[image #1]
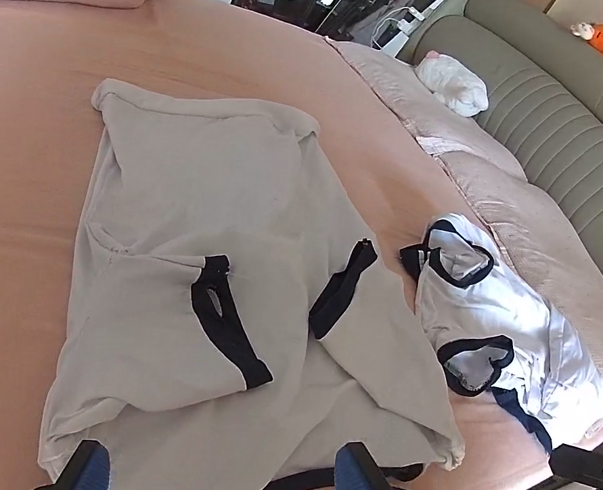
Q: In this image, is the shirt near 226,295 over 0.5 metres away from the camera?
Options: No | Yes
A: No
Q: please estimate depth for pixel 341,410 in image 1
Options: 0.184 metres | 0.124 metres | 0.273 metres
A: 0.273 metres
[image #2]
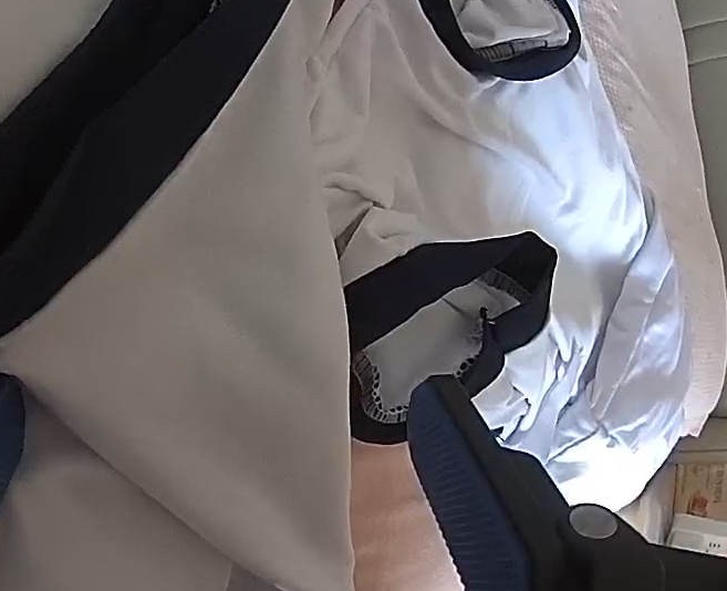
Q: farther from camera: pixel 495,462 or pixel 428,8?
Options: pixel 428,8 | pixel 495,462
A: pixel 428,8
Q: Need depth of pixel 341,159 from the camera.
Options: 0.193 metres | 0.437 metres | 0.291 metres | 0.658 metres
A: 0.193 metres
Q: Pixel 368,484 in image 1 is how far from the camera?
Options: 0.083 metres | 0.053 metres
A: 0.083 metres
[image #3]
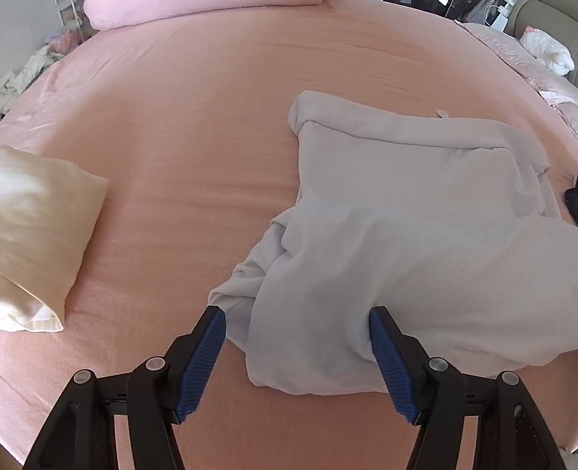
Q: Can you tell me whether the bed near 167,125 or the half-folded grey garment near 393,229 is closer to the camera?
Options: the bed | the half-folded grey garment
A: the half-folded grey garment
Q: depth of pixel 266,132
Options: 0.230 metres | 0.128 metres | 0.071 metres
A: 0.230 metres
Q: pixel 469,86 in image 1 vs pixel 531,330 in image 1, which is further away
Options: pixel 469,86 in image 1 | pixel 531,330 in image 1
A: pixel 469,86 in image 1
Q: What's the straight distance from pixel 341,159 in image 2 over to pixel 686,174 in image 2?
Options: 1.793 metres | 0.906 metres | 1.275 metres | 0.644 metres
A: 0.644 metres
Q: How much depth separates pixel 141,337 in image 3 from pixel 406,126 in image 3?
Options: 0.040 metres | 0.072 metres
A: 0.072 metres
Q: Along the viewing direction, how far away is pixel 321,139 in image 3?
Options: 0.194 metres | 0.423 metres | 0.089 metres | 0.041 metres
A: 0.194 metres
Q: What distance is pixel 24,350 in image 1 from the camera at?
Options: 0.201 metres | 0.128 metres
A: 0.201 metres
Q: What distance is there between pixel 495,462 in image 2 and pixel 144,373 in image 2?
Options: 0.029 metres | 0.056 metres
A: 0.056 metres
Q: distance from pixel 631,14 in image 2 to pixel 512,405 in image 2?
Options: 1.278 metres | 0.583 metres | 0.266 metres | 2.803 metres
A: 0.583 metres
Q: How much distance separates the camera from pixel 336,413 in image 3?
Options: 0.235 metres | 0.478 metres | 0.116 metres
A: 0.116 metres
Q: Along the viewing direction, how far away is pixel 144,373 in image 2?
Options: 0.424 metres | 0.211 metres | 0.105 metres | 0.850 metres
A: 0.105 metres
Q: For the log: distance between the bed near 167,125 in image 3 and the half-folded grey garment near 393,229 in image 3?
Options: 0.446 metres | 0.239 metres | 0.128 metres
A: 0.239 metres
